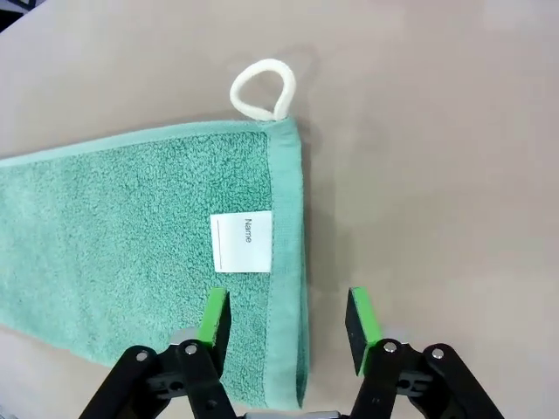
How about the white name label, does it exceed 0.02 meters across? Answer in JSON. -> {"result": true}
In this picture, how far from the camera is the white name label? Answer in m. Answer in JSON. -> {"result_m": 0.17}
